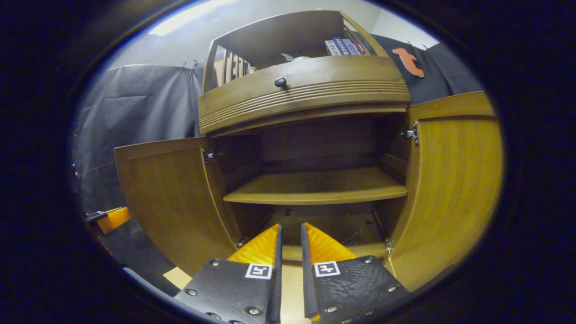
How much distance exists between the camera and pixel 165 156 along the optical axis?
0.842ft

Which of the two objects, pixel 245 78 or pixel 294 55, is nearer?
pixel 245 78

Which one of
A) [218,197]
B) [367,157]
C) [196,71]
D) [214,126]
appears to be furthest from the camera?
[196,71]

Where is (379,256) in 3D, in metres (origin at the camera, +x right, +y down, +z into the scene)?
(0.314, 0.359, 0.332)

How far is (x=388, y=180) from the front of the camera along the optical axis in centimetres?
37.4

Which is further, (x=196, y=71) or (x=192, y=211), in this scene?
(x=196, y=71)

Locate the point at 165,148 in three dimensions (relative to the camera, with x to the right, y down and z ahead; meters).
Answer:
(-0.297, -0.045, 0.255)

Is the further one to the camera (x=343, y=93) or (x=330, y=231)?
(x=330, y=231)

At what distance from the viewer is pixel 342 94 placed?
0.236m

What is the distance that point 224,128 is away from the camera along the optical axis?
0.349 m

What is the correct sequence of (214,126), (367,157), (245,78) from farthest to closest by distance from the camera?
(367,157) → (214,126) → (245,78)

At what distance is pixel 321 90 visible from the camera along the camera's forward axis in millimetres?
246

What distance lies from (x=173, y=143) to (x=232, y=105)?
18.7 cm

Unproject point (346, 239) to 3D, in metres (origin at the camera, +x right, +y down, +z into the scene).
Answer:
(0.238, 0.343, 0.489)

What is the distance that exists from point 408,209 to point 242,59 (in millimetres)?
1092

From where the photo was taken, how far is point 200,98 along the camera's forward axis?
34.3 cm

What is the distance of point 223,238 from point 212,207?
0.145 m

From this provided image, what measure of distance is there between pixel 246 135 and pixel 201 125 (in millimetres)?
243

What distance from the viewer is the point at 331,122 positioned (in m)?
0.562

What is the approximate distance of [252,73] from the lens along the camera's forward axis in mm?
283

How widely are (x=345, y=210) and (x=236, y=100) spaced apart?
2.331ft

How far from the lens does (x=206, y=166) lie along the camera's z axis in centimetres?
37.7

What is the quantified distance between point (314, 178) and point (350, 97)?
1.181ft
